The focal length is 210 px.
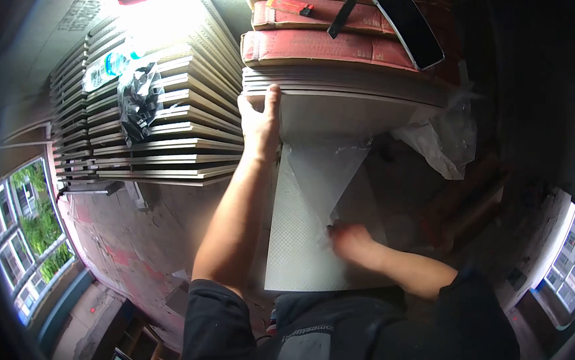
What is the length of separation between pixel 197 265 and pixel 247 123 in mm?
248

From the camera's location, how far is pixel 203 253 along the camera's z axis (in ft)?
0.892

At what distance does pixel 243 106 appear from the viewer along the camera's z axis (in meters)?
0.362

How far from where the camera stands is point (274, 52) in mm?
285

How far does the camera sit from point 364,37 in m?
0.266

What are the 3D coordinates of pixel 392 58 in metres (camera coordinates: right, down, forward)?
(0.174, -0.208, 0.272)

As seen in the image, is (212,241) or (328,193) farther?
(328,193)

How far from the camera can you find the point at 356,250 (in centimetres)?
40.2

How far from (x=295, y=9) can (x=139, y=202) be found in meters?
1.570

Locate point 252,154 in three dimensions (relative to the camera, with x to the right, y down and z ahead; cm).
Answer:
(-5.5, -3.9, 32.0)

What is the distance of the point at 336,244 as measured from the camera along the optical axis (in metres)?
0.441

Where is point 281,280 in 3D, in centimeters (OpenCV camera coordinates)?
(-2.3, 29.5, 55.7)

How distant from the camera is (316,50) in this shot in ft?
0.917

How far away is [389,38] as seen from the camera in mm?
262

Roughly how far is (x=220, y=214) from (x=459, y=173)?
0.598 metres

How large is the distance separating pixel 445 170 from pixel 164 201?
165.3cm

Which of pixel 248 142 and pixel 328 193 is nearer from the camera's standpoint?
pixel 248 142

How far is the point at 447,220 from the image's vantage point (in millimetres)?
1180

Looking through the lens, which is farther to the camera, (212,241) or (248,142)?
(248,142)

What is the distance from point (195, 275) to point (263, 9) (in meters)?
0.448

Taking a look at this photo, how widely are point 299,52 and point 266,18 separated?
9.0 centimetres
